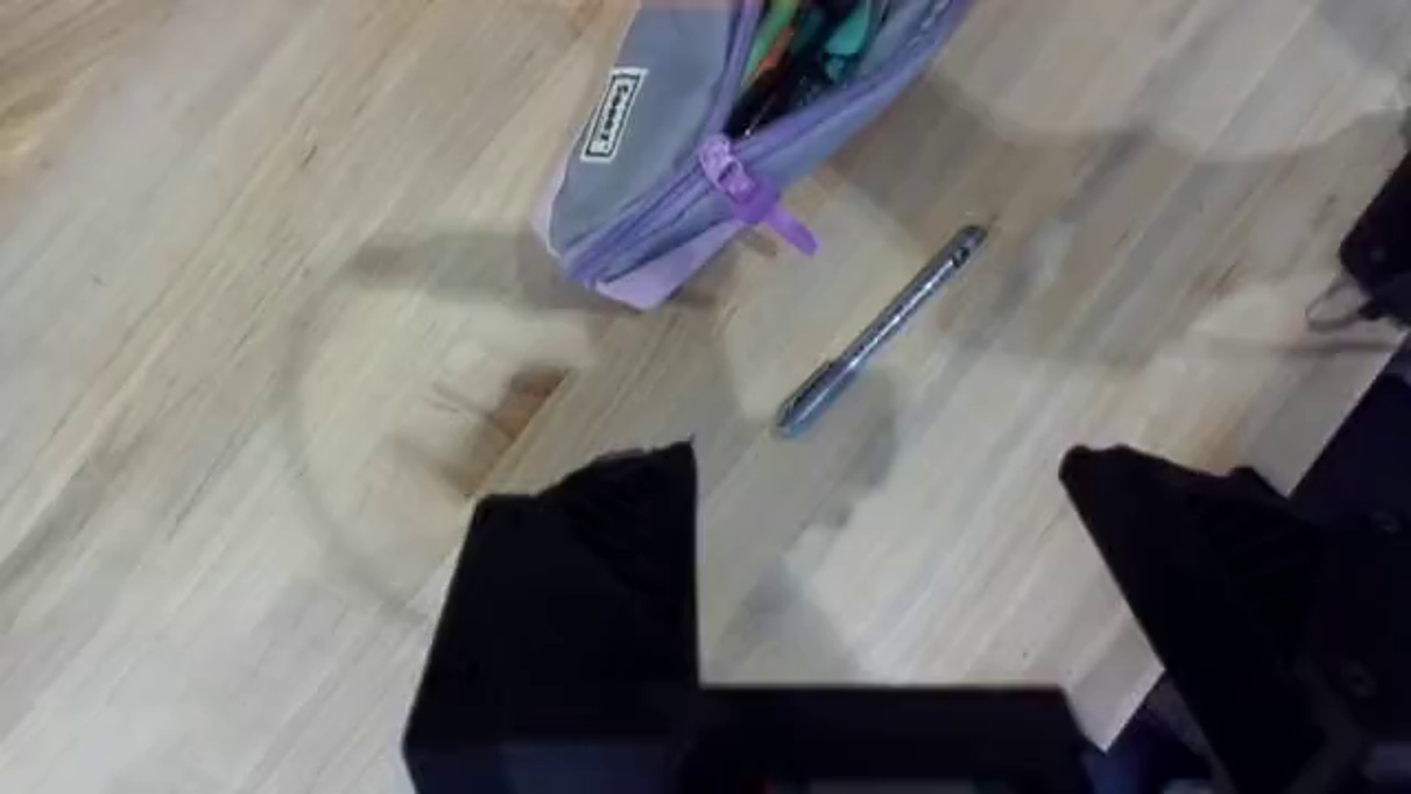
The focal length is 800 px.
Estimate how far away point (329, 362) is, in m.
0.359
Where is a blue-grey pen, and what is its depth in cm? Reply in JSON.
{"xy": [885, 331], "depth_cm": 39.6}
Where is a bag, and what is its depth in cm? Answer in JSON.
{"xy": [660, 153], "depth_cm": 29.6}
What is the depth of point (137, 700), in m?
0.355
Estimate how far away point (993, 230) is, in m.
0.410
